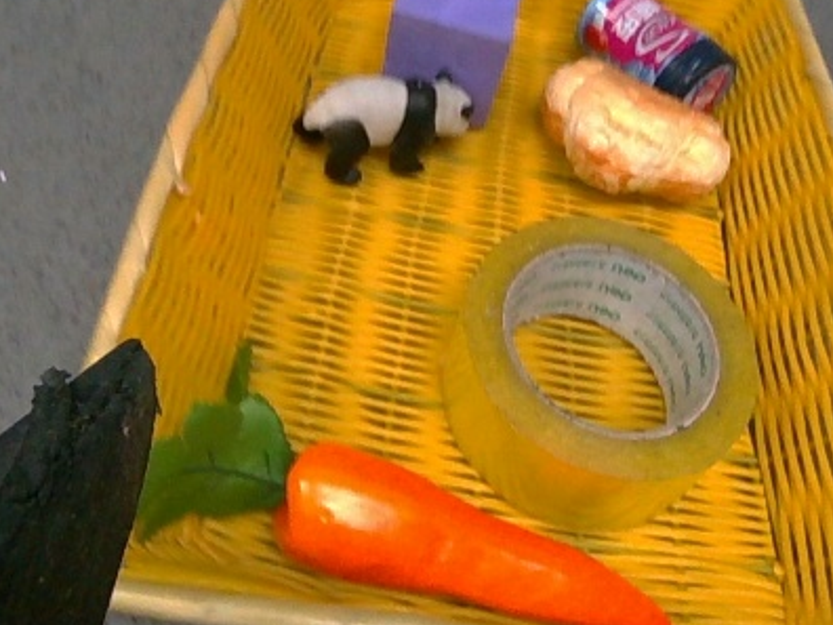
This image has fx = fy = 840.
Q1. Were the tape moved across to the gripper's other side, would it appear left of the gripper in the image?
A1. Yes.

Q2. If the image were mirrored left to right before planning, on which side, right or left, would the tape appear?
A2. Left.

